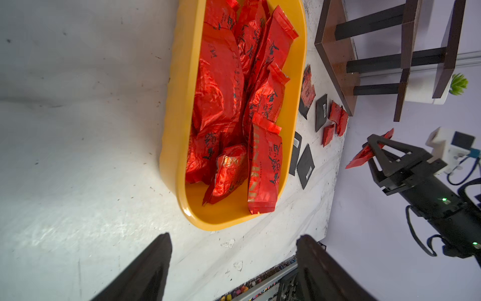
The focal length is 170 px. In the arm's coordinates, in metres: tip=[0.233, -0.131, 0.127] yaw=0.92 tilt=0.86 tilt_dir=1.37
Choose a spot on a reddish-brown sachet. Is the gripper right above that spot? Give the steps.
Reddish-brown sachet: pixel (233, 171)
Where the gripper would land: (192, 214)
Error right in the picture ~ 0.062 m
Error up in the picture ~ 0.014 m
Picture right, in the arm's axes = (cos(yaw), sin(yaw)) = (cos(0.92), sin(0.92)) = (0.606, 0.796)
Picture up, in the arm's axes = (-sin(yaw), cos(yaw)) = (-0.796, 0.606)
Move = error right * picture right + error up * picture up = 0.062 * (0.606, 0.796) + 0.014 * (-0.796, 0.606) = (0.026, 0.058) m
Goal = tip + move = (0.233, -0.131) + (0.026, 0.058) = (0.259, -0.073) m
Length of the move = sqrt(0.026**2 + 0.058**2) = 0.064 m
Lined up (within 0.02 m)? 0.064 >= 0.02, so no
